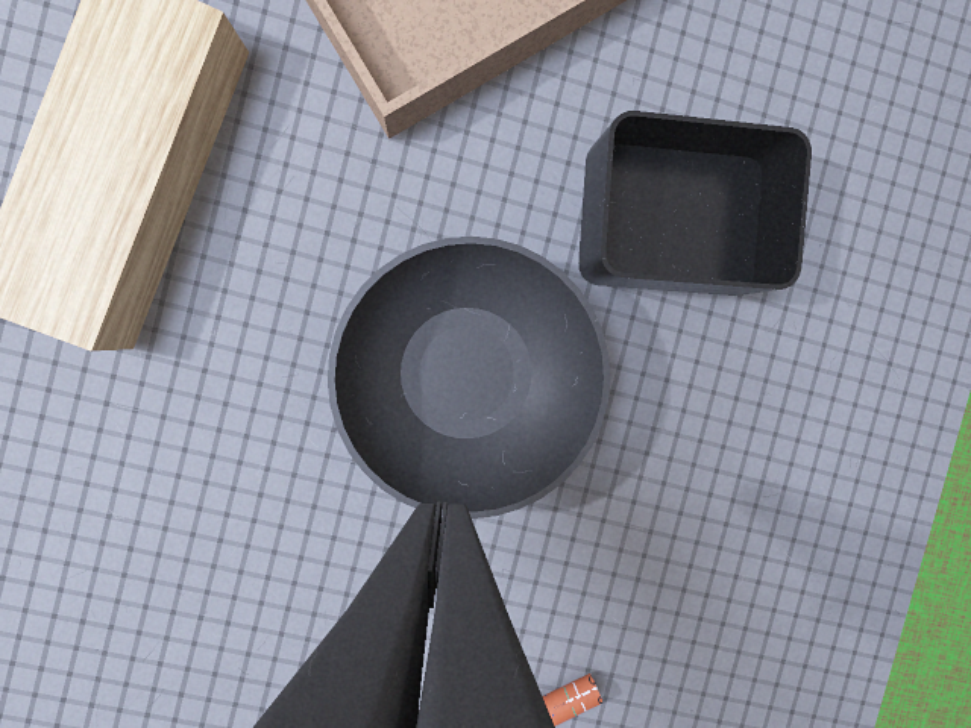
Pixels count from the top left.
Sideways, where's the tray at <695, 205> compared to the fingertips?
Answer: Right by 12cm
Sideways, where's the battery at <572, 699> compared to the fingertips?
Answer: Right by 5cm
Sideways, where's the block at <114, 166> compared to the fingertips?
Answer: Left by 14cm
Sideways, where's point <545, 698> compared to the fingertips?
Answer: Right by 4cm
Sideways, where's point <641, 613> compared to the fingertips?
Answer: Right by 9cm
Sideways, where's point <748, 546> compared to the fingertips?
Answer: Right by 15cm
